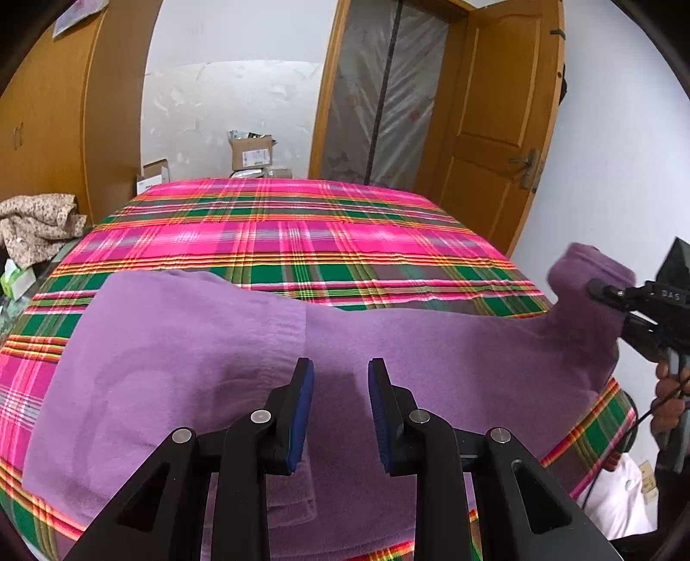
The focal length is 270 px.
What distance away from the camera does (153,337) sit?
14.5 centimetres

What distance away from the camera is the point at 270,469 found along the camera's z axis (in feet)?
0.210

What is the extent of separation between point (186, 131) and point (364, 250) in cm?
129.4

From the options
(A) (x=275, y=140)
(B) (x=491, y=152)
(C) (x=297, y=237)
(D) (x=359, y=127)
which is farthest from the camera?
(D) (x=359, y=127)

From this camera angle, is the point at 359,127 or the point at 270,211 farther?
the point at 359,127

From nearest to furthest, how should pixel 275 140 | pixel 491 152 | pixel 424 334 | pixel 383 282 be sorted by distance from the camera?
1. pixel 424 334
2. pixel 383 282
3. pixel 491 152
4. pixel 275 140

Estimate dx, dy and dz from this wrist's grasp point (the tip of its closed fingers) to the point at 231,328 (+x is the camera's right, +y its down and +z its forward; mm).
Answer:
(-74, -14, 35)

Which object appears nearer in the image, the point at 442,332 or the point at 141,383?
the point at 141,383

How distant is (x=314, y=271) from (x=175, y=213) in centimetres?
29.5

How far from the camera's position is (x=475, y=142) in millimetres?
1120

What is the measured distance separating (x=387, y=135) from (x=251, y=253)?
65.46 inches

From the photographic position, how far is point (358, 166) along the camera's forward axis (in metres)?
1.638

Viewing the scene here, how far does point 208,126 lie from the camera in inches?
39.66

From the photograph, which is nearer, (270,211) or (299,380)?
(299,380)

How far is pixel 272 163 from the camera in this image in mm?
1231

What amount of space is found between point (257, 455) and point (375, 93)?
1875 mm

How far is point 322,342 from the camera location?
184 mm

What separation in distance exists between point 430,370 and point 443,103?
6.106ft

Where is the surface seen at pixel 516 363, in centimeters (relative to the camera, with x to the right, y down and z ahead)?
(15.9, 6.1, 20.2)

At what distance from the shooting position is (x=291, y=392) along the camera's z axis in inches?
3.58

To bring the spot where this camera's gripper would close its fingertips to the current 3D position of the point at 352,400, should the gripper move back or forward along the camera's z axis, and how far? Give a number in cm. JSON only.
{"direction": "forward", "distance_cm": 2.5}

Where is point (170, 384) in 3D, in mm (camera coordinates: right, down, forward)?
(-102, 51, 126)

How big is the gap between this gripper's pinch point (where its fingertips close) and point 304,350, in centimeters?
4.7

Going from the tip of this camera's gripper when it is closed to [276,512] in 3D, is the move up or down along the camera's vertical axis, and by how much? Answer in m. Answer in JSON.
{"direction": "down", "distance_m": 0.065}

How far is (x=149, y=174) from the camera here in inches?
39.46

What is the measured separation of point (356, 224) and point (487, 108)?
4.074 feet

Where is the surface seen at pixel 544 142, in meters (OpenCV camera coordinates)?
(0.796, -0.611, 0.689)
